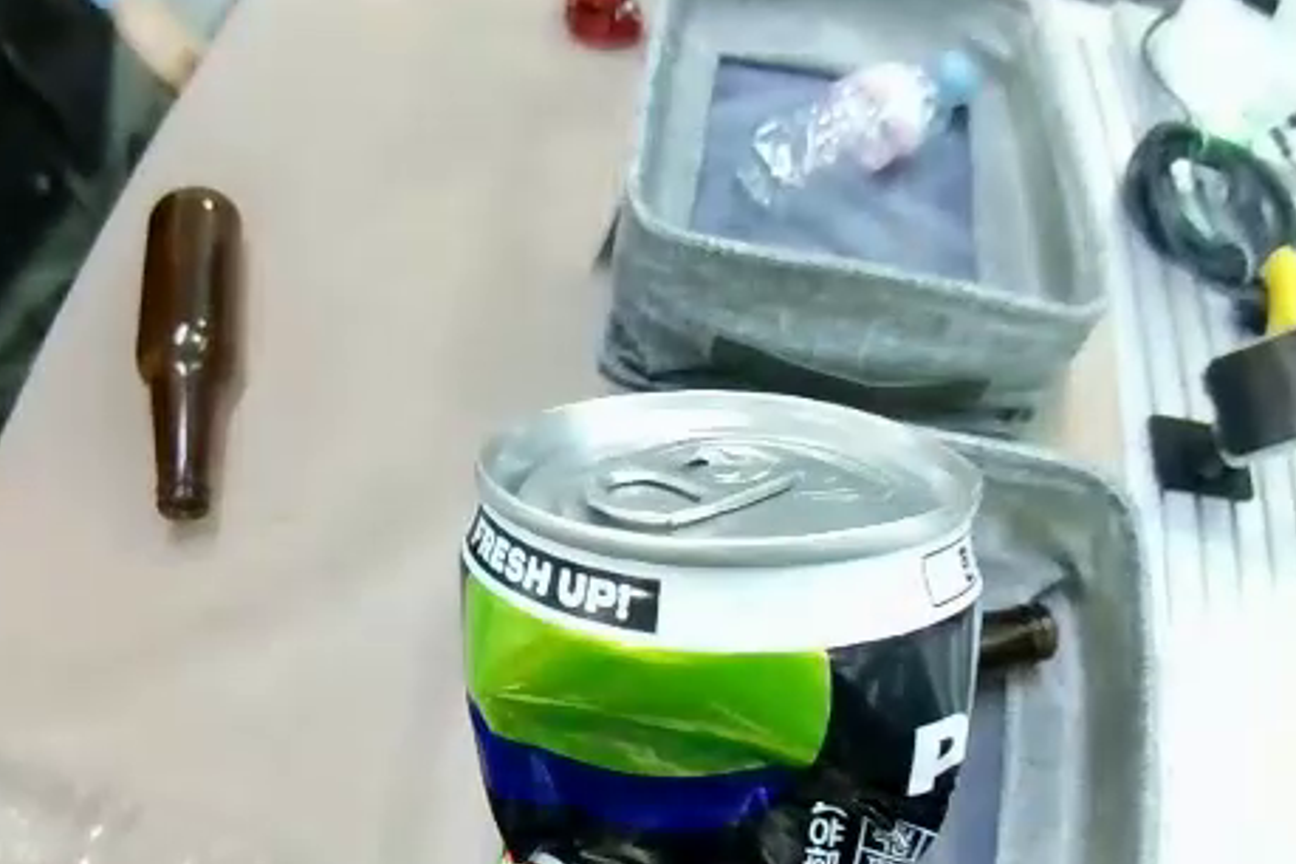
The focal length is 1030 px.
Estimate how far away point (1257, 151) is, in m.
0.653
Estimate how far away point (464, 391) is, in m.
0.508
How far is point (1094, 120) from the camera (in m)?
0.719
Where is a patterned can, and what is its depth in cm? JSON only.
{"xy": [727, 585], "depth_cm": 9.3}
